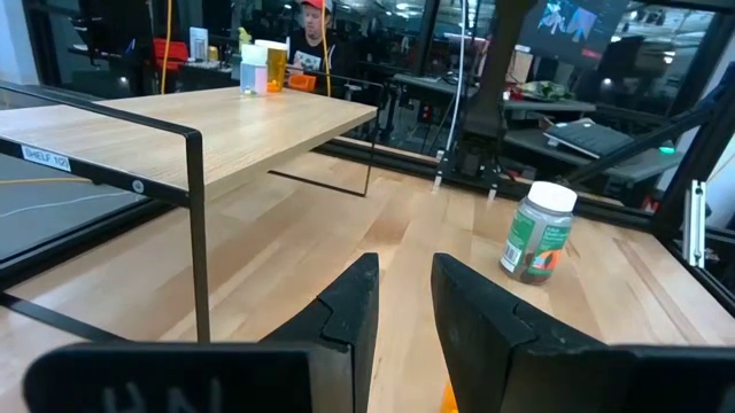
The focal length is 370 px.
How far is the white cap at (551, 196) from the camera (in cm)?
41.8
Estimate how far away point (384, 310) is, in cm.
38.2
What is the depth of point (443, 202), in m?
0.700
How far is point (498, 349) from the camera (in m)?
0.061
